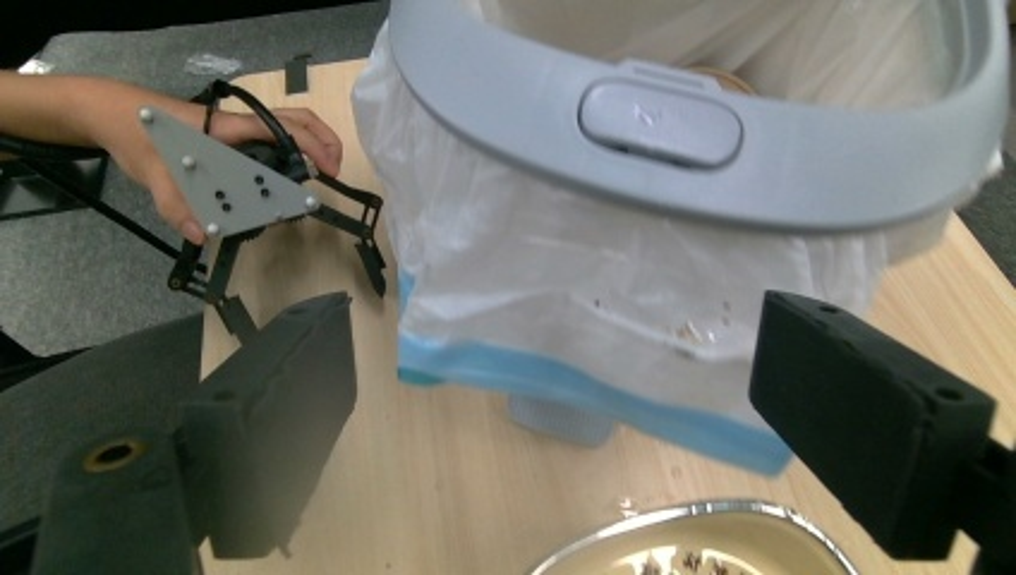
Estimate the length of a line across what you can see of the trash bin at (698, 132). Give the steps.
Real size ≈ 17.9 cm
Edge pixels: (391, 237), (938, 237)
Apparent size = 938 − 391 = 547 px
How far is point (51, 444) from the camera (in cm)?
38.7
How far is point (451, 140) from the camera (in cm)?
14.6
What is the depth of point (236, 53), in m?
1.440
